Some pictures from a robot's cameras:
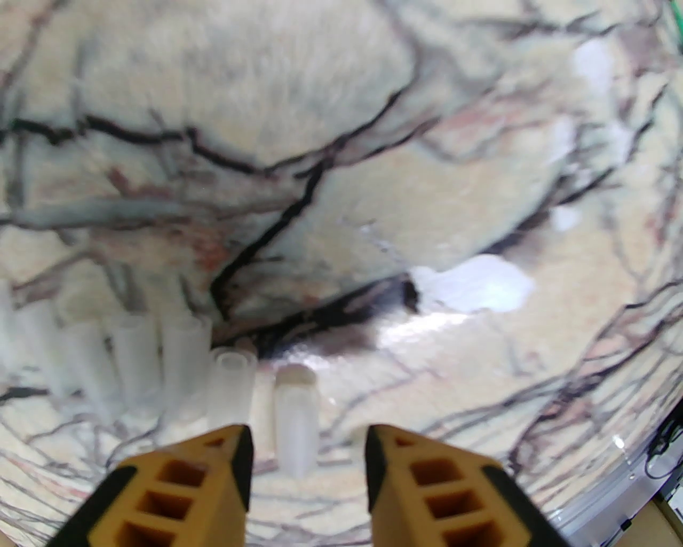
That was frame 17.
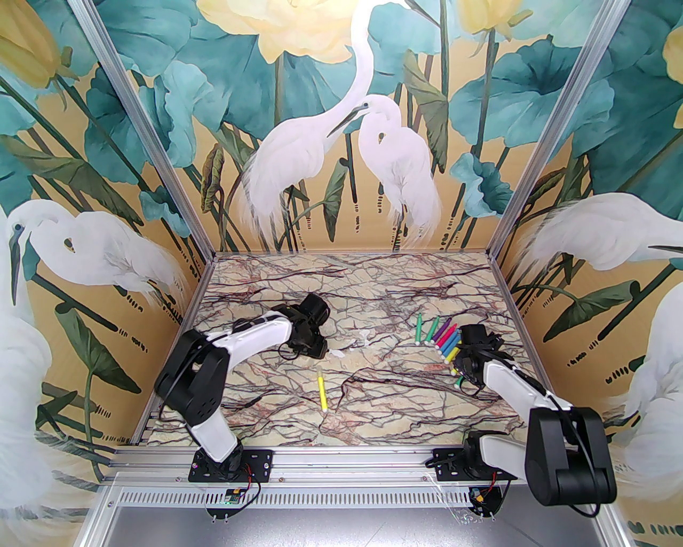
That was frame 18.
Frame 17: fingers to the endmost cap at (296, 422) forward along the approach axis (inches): 0.8
